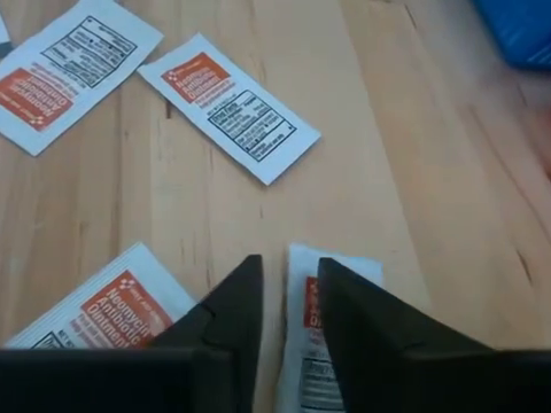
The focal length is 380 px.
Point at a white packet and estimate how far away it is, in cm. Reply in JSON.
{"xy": [248, 122], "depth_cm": 13.4}
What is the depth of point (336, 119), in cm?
14.5
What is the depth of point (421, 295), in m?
0.123
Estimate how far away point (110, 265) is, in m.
0.104
